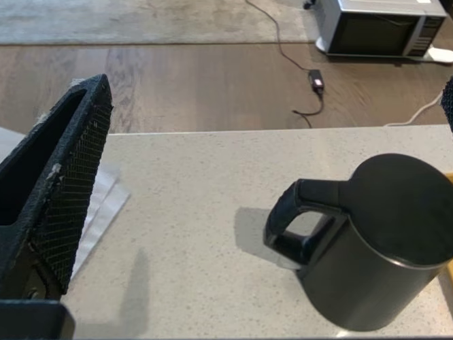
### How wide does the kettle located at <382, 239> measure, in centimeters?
14.3 cm

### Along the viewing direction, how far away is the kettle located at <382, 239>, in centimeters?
39.1 cm

